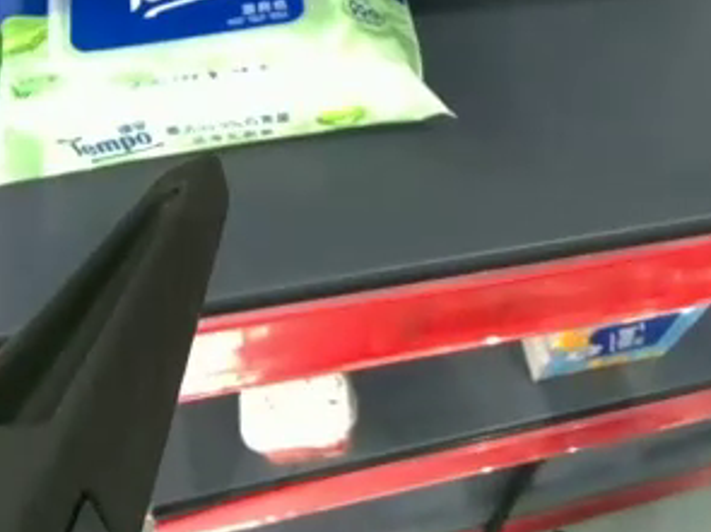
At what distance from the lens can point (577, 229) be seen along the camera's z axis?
0.332 m

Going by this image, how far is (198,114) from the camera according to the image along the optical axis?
32.3 centimetres

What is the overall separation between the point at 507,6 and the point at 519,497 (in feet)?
3.006

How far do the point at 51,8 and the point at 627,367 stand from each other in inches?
22.42

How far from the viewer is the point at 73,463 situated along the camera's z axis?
0.083 meters

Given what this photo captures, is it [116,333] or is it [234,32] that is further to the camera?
[234,32]

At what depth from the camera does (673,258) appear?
33.9cm

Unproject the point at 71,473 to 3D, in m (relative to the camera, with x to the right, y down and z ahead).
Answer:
(-0.027, 0.020, 0.083)

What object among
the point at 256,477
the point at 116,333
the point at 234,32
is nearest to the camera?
the point at 116,333

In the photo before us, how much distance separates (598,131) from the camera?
353 mm

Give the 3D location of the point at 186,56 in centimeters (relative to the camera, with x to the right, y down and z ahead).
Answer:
(-6.4, -8.2, 31.5)

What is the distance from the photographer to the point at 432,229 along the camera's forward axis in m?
0.335

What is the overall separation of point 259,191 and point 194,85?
0.053 m

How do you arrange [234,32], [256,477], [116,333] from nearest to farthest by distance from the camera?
[116,333] < [234,32] < [256,477]

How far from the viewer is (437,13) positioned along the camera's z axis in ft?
1.265

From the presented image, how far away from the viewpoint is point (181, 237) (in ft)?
0.369

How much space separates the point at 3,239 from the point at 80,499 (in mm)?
284

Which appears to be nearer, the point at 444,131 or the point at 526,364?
the point at 444,131

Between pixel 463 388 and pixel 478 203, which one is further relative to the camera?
pixel 463 388

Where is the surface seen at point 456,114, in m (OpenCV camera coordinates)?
(0.047, -0.071, 0.360)

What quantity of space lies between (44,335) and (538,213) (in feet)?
0.883

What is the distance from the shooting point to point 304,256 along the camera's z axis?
0.332 metres

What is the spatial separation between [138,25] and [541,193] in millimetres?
179
